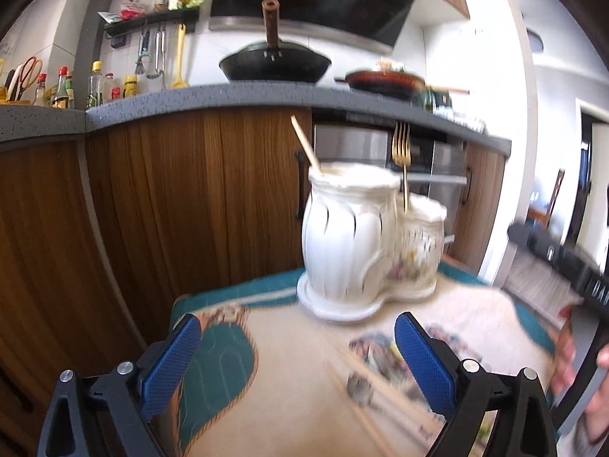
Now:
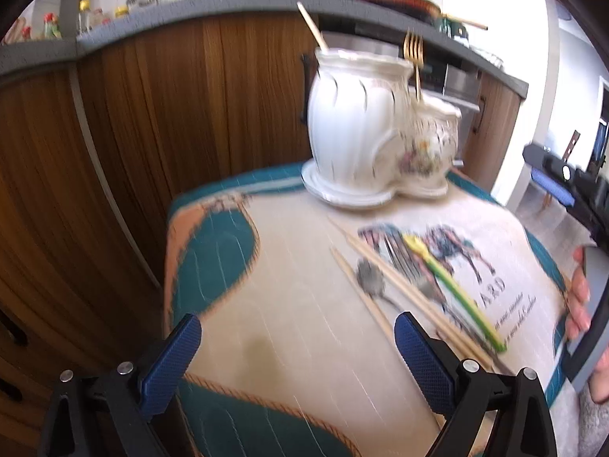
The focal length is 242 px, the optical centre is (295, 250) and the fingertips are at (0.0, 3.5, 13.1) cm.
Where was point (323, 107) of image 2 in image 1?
[314, 234]
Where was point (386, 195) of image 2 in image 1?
[375, 306]
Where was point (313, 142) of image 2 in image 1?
[306, 262]
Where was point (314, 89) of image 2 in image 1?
[306, 210]
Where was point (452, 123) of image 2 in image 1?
[438, 227]
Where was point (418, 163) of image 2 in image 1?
[405, 272]
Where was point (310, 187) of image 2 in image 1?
[304, 303]
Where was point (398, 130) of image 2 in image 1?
[385, 250]
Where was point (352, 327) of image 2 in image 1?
[342, 433]
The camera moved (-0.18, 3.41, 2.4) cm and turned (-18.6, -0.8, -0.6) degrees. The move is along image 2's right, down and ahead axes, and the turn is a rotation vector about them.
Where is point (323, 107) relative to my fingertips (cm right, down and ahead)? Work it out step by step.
Same point in image 1: (314, 234)
Lens distortion: too large to triangulate
Estimated depth ≈ 17.0 cm
Right of the camera ≈ 2.2 cm
Down from the camera ≈ -11.5 cm
From the fingertips = (right, down, depth) − fingertips = (2.2, -11.5, 17.0) − (0.0, 3.5, 13.1) = (2.2, -15.0, 3.9) cm
Between the fingers? no
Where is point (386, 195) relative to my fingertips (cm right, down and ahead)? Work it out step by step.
Same point in image 1: (375, 306)
Lens distortion: too large to triangulate
Estimated depth ≈ 22.5 cm
Right of the camera ≈ 9.0 cm
Down from the camera ≈ -5.5 cm
From the fingertips = (right, down, depth) − fingertips = (9.0, -5.5, 22.5) − (0.0, 3.5, 13.1) = (9.0, -9.0, 9.4) cm
Between the fingers? no
